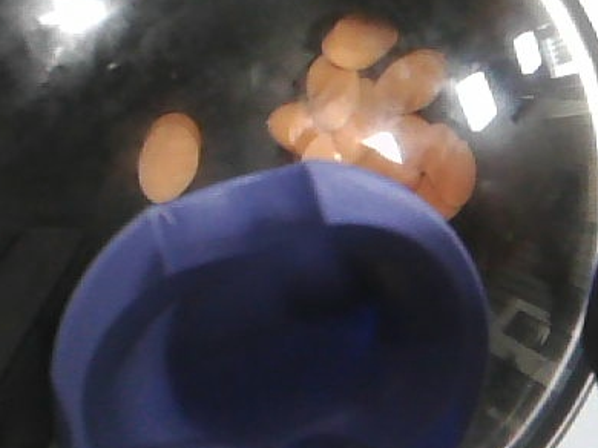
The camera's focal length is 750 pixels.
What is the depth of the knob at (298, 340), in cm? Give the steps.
Real span ≈ 5.6 cm
Edges: (57, 340), (488, 340)
Span in pixels = 488 − 57 = 431 px
Distance from the camera = focal length × real span ÷ span in pixels = 750 × 5.6 ÷ 431 = 9.7 cm
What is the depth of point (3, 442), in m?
0.074
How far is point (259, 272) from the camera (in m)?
0.091
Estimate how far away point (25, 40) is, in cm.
21.3
